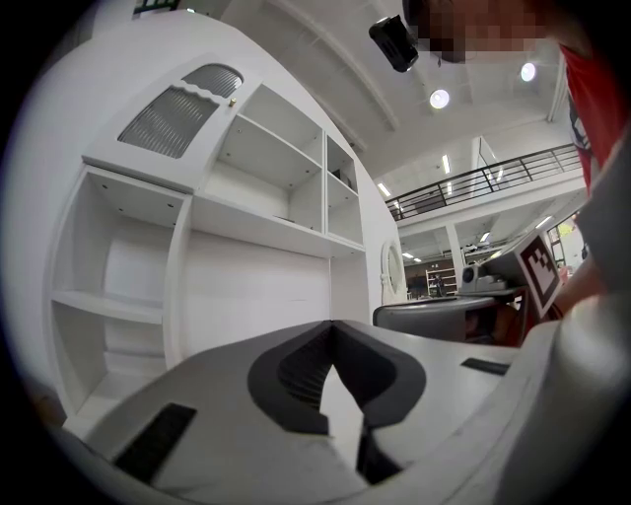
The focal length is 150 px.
| estimated depth of the point at (347, 277) | 2.4 ft. |
| distance the point at (343, 209) to the point at (398, 153) | 13.8 ft. |
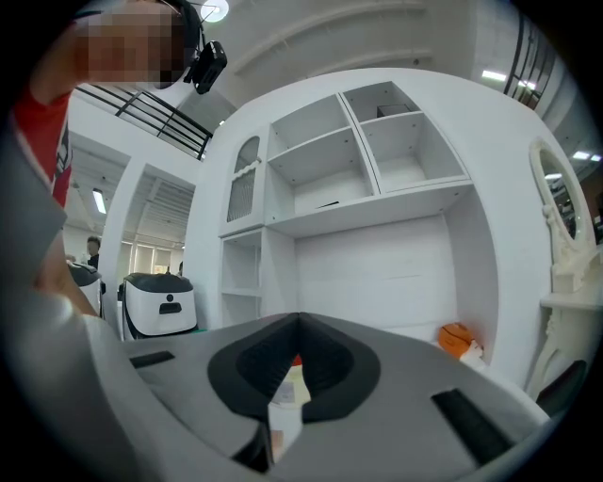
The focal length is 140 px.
| estimated depth of the point at (416, 323) | 1.3 ft. |
| distance the point at (378, 231) to the point at (293, 208) | 1.4 ft. |
